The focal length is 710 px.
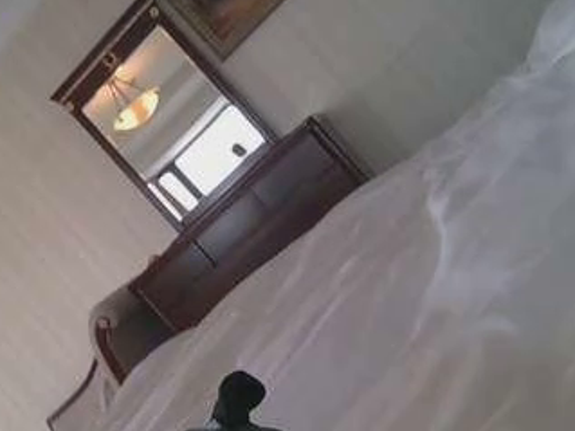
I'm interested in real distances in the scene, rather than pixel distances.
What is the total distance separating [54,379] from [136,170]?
52.43 inches

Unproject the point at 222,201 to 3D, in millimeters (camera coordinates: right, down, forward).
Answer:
(-293, -60, 3138)

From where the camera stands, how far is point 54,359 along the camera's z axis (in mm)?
3875

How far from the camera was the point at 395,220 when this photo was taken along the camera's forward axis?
3.018ft

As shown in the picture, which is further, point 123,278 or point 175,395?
point 123,278

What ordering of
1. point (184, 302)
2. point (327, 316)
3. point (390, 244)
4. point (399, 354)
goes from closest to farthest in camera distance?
1. point (399, 354)
2. point (327, 316)
3. point (390, 244)
4. point (184, 302)

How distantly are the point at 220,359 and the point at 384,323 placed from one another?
1.375 feet

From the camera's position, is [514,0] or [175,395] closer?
[175,395]

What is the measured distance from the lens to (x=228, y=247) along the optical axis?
3.173m

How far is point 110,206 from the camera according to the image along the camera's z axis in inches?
145.38

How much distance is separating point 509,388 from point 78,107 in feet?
11.577

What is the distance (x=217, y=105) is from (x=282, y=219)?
76.1cm

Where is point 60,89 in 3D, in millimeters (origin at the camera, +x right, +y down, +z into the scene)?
(-1162, -645, 3558)

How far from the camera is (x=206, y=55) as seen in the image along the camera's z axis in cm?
350.6

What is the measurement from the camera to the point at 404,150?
344.8 cm

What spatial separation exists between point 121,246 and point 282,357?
10.521 feet

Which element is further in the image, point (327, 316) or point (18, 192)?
point (18, 192)

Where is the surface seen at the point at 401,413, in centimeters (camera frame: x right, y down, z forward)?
(5.8, 10.3, 36.9)

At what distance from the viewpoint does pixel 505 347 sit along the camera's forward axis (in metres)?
0.344

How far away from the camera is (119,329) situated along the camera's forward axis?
311.5cm

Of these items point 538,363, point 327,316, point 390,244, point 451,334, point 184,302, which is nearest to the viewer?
point 538,363

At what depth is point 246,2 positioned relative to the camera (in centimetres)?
345.0

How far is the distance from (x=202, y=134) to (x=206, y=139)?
3.2 cm
